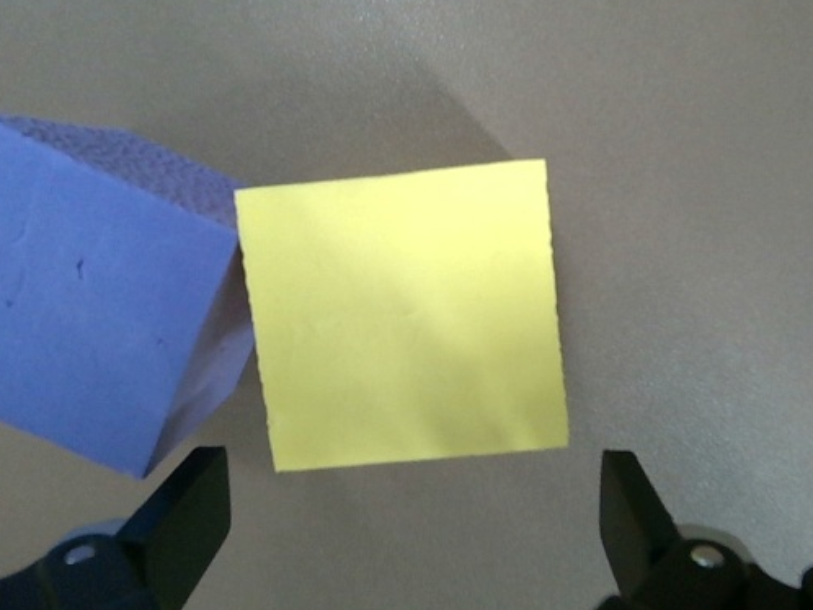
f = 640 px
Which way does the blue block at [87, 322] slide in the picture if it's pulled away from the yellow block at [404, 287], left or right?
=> left
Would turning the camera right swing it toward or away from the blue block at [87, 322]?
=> away from
